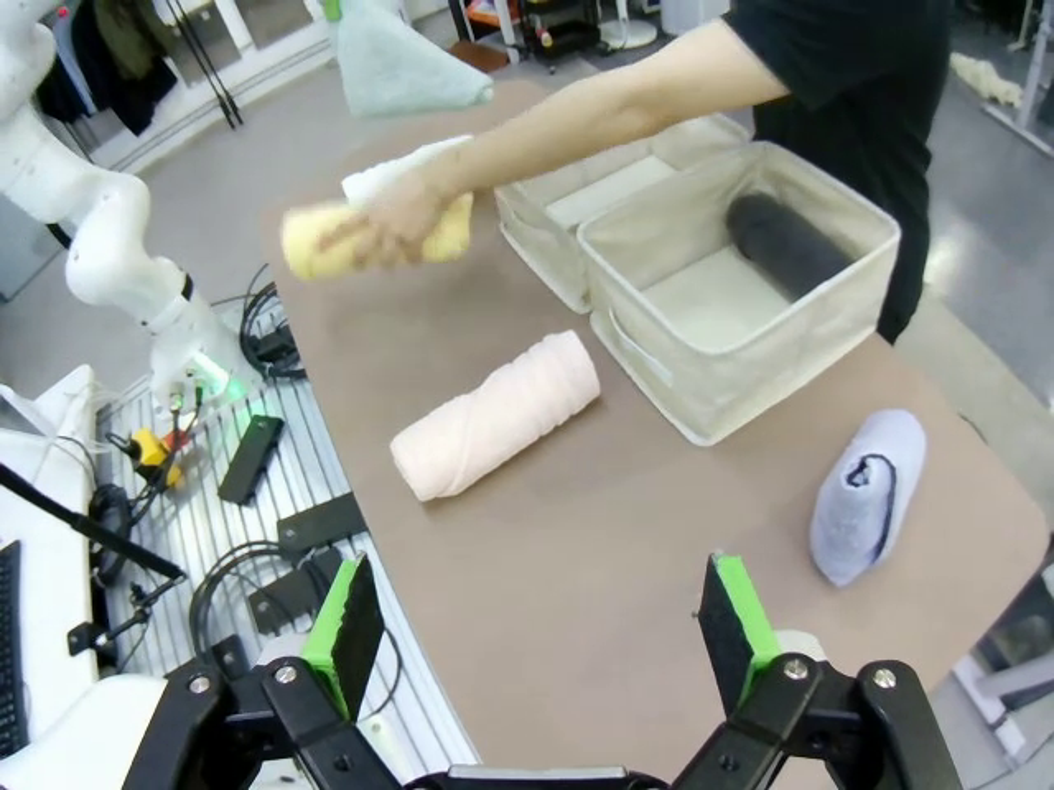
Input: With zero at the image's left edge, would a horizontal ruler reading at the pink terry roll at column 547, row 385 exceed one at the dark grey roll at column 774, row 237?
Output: No.
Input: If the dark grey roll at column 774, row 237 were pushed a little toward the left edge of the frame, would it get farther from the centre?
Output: No.
